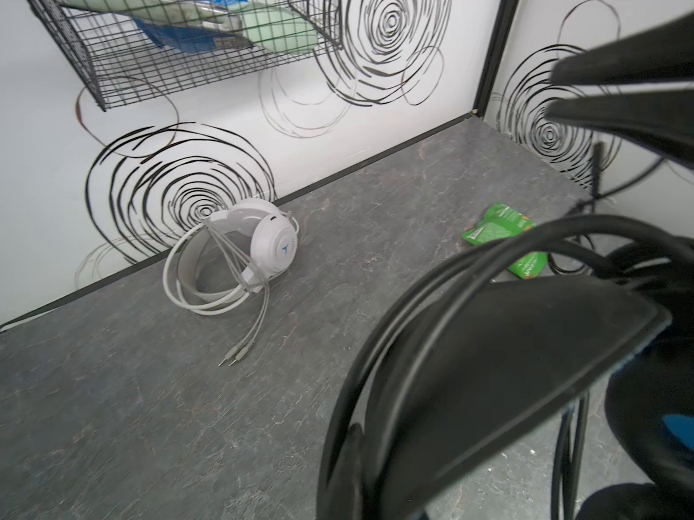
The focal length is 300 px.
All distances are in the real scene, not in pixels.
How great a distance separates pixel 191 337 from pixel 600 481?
611 mm

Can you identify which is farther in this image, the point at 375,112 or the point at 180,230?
the point at 375,112

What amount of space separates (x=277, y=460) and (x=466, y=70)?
34.22 inches

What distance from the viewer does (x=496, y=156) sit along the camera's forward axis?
699 mm

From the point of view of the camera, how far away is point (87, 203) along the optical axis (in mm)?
533

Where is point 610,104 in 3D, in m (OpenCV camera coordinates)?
(0.094, -0.052, 0.099)

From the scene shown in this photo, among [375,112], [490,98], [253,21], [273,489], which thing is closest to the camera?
[253,21]

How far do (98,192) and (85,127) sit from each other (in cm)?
10.2

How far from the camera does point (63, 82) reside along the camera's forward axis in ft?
1.408

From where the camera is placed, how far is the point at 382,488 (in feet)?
0.213

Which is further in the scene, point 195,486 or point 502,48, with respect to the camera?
point 502,48

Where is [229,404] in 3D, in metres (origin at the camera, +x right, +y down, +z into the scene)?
(-0.165, 0.194, 0.441)

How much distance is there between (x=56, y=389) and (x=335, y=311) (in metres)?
0.421

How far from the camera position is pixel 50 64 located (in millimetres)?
413

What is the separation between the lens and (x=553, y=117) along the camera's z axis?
0.115 m

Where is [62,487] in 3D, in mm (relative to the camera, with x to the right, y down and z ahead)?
(-357, 270, 405)

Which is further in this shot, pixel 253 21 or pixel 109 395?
pixel 109 395

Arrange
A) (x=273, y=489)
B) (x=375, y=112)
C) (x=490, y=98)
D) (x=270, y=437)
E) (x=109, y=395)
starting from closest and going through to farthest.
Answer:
(x=273, y=489), (x=270, y=437), (x=109, y=395), (x=375, y=112), (x=490, y=98)

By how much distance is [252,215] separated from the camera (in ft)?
1.753

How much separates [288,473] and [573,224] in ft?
1.405

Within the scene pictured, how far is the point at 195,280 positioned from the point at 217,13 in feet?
1.299

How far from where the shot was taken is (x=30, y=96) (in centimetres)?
42.4

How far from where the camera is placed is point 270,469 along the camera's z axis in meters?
0.390
